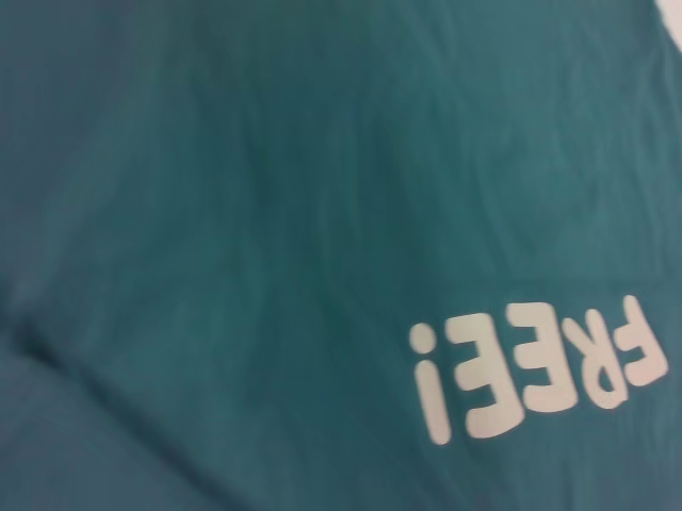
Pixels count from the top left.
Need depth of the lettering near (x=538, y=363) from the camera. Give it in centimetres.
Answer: Around 31.3 cm.
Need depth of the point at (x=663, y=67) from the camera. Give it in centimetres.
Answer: Around 47.2 cm.
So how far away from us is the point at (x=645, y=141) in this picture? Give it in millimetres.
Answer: Around 431 mm.
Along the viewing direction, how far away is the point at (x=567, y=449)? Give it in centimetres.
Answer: Around 30.2 cm.
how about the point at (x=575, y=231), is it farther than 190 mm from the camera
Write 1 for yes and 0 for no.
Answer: 1
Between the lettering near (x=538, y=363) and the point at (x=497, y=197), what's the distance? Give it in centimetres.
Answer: Around 8.8 cm.
